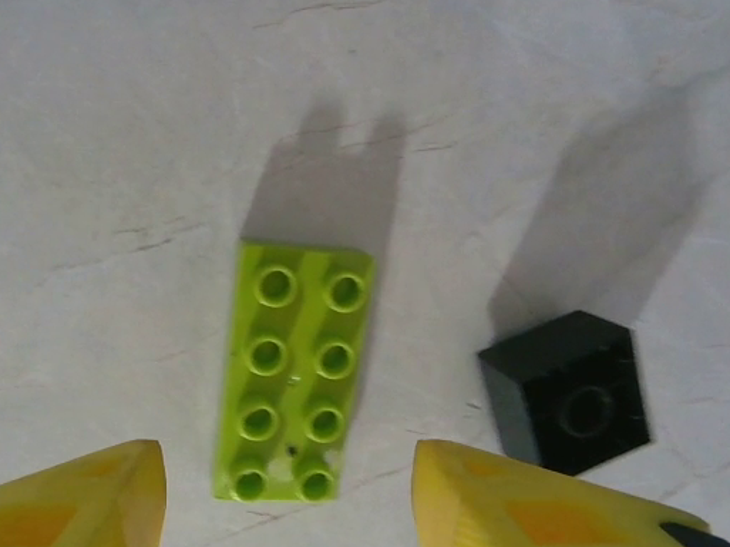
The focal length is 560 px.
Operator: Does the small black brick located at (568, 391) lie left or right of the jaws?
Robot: right
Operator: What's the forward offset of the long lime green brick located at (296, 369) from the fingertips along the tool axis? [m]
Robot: 0.038 m
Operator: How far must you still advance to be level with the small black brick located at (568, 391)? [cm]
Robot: 3.6 cm
